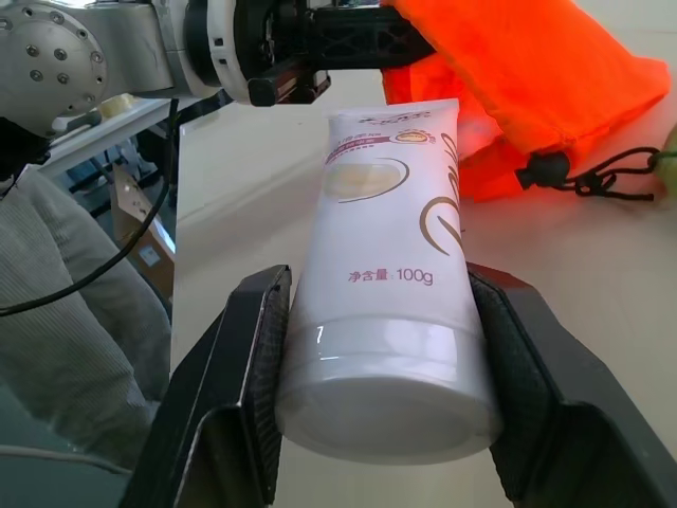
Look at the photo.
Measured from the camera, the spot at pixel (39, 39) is eight inches away.
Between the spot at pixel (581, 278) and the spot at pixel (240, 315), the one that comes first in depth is the spot at pixel (240, 315).
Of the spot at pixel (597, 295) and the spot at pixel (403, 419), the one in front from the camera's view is the spot at pixel (403, 419).
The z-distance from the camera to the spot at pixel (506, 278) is three inches.
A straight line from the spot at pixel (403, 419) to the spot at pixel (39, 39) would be nine inches long.
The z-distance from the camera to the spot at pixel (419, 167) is four inches.
